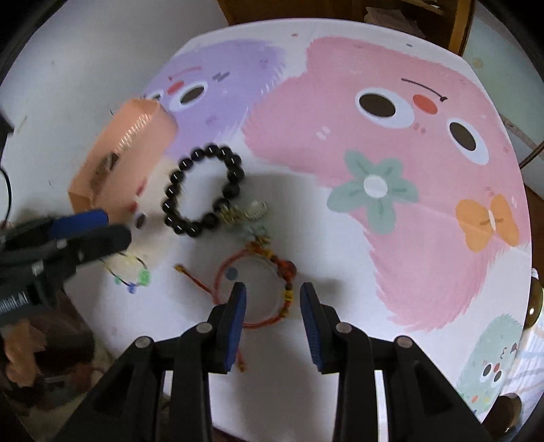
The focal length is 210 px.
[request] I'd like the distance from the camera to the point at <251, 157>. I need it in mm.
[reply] about 182 mm
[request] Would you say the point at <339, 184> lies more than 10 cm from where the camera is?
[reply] yes
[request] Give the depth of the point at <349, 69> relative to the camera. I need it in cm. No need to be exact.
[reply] about 19 cm
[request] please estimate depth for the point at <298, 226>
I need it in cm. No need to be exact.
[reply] about 16 cm
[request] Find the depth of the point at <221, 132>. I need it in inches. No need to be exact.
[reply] about 8 in
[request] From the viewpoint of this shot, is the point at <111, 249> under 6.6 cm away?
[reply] no
